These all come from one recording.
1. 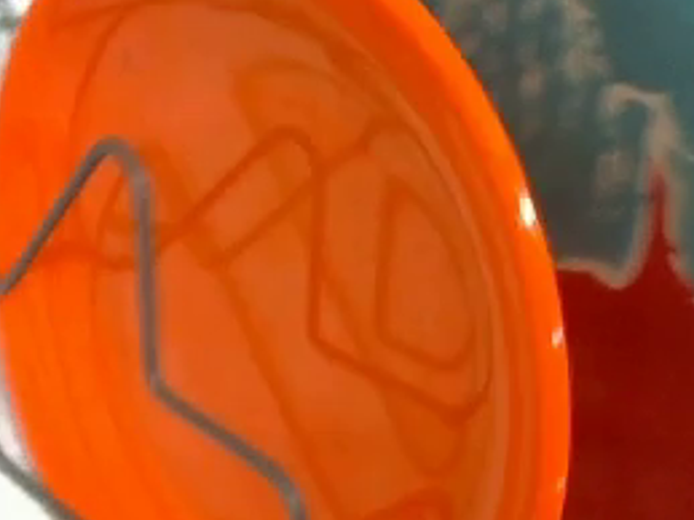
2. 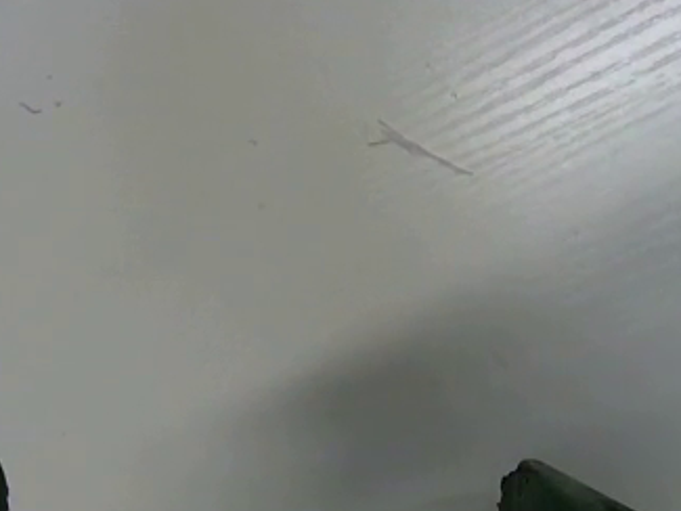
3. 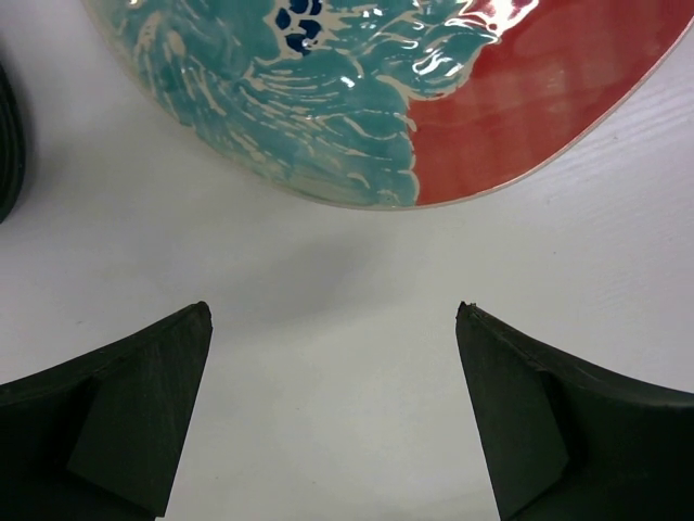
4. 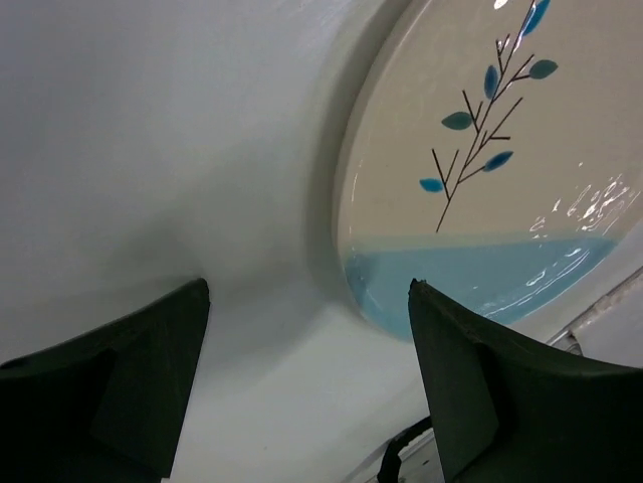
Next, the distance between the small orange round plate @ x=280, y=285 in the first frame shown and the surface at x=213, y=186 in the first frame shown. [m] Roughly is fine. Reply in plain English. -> The 3D distance between the small orange round plate @ x=280, y=285 in the first frame shown and the surface at x=213, y=186 in the first frame shown comes to 0.02 m.
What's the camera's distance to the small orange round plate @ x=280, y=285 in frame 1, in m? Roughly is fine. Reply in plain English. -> The distance between the lens and the small orange round plate @ x=280, y=285 in frame 1 is 0.19 m.
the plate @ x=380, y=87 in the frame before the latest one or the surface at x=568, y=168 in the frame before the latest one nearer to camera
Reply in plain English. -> From the camera's viewpoint, the closer of the plate @ x=380, y=87 in the frame before the latest one and the surface at x=568, y=168 in the frame before the latest one is the plate @ x=380, y=87 in the frame before the latest one.
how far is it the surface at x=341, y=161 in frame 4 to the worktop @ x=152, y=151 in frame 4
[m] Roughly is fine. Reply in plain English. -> A string stretched from the surface at x=341, y=161 in frame 4 to the worktop @ x=152, y=151 in frame 4 would measure 0.06 m.
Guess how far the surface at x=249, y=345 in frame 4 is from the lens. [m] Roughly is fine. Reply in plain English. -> The distance between the lens and the surface at x=249, y=345 in frame 4 is 0.18 m.
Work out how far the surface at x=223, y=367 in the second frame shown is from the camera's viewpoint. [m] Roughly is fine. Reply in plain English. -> Looking through the camera, the surface at x=223, y=367 in the second frame shown is about 0.28 m away.
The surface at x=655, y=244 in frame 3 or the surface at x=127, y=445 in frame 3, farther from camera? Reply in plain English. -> Of the surface at x=655, y=244 in frame 3 and the surface at x=127, y=445 in frame 3, the more remote from the camera is the surface at x=655, y=244 in frame 3.
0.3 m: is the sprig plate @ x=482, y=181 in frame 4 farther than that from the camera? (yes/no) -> no
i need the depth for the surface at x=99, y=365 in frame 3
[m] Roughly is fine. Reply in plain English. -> The surface at x=99, y=365 in frame 3 sits 0.09 m from the camera.
